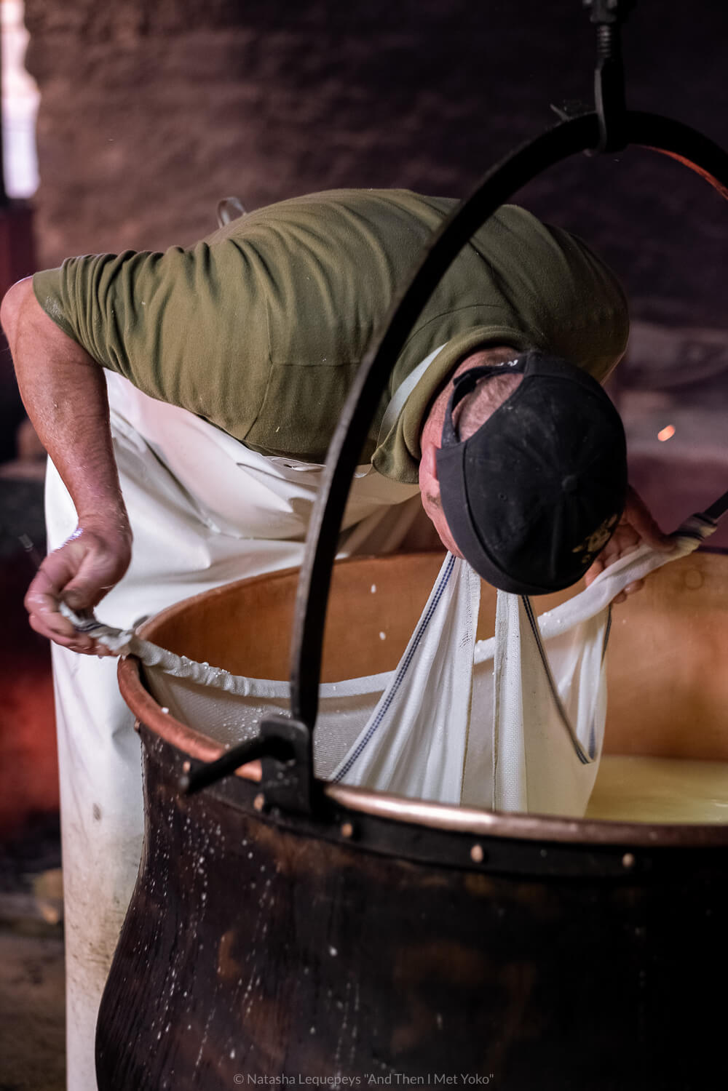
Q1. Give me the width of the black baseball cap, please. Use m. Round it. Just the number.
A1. 0.2

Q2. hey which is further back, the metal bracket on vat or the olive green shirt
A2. olive green shirt

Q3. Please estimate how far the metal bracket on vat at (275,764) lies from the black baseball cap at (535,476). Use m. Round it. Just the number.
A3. 0.4

